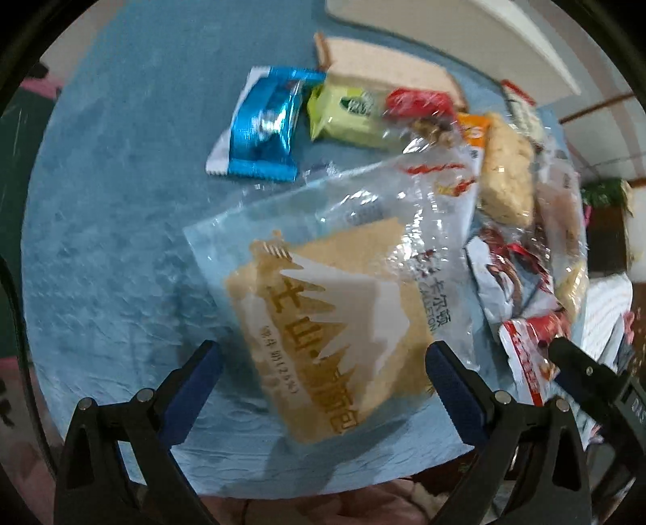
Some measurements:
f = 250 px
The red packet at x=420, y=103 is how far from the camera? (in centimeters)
Approx. 12.8 cm
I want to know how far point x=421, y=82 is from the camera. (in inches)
Approx. 6.0 in
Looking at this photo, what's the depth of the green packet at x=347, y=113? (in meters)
Approx. 0.134 m
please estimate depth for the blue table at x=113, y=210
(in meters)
Approx. 0.122 m
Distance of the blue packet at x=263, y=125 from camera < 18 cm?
Yep
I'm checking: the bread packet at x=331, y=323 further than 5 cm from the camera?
Yep
